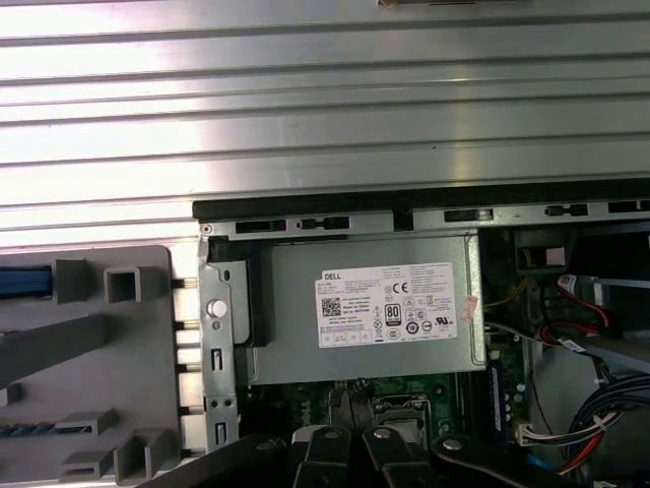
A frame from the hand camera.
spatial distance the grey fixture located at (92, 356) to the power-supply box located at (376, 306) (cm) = 29
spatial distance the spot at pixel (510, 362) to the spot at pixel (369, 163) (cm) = 22
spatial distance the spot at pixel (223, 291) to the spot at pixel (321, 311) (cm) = 5
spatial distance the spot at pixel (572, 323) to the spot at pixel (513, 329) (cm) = 5
